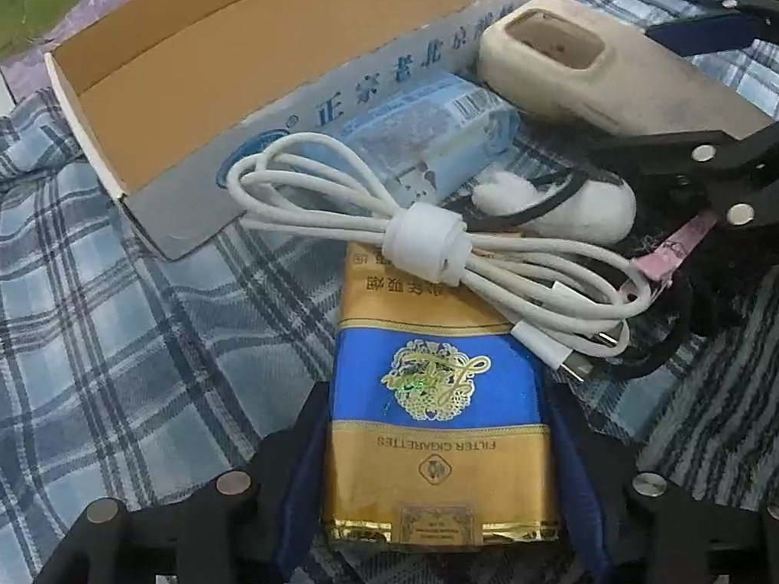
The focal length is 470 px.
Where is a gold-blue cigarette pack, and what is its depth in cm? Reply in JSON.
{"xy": [439, 447], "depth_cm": 9.7}
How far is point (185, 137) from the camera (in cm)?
18.8
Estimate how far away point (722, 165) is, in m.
0.12
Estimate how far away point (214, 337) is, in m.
0.12
